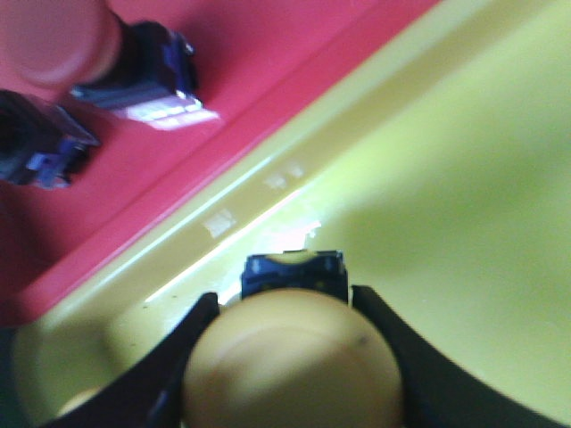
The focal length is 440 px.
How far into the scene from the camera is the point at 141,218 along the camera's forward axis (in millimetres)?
185

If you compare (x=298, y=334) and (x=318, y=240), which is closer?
(x=298, y=334)

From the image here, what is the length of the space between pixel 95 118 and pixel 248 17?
0.299ft

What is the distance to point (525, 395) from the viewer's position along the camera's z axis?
17.8 centimetres

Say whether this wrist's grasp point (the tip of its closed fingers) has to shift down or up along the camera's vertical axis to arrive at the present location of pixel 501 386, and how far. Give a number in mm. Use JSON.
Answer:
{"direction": "down", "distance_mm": 42}

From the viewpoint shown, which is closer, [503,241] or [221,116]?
[503,241]

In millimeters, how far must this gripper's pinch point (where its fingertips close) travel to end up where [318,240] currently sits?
84

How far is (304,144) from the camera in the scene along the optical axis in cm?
17.6

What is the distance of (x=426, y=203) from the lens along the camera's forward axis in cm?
18.9

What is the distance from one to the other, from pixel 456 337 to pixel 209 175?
0.403 ft

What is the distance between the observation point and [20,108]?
0.18 m

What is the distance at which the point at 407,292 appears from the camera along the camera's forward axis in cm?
18.9

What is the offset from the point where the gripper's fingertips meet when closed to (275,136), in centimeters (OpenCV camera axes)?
(-0.6, -5.8, 5.7)

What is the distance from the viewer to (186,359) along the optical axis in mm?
81

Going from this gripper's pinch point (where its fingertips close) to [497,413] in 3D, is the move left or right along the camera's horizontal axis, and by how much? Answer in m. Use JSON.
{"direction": "right", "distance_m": 0.027}

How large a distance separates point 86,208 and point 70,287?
47 millimetres

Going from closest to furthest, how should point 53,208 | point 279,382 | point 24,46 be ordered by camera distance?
1. point 279,382
2. point 24,46
3. point 53,208

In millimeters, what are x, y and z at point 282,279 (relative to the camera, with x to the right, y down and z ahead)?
(0, 17, 99)

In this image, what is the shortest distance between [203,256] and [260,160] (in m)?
0.06

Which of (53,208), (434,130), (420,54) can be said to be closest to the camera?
(420,54)

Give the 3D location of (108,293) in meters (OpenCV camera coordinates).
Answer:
(-0.078, 0.040, 0.197)

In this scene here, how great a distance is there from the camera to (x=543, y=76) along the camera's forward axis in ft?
0.59

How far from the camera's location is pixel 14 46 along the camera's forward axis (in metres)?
0.14

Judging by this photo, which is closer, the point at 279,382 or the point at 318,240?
the point at 279,382

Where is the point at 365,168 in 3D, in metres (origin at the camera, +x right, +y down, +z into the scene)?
(0.037, -0.016, 0.194)

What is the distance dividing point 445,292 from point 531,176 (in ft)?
0.19
